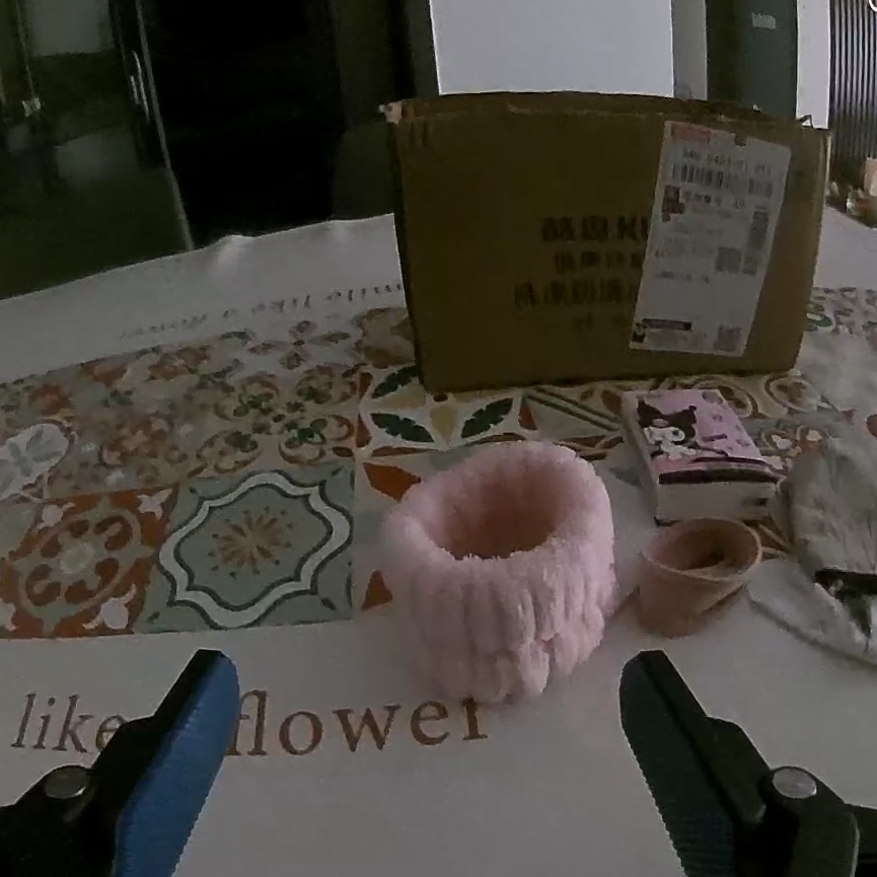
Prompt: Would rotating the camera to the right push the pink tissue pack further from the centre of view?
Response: no

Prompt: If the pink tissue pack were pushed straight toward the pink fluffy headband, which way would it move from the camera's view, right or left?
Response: left

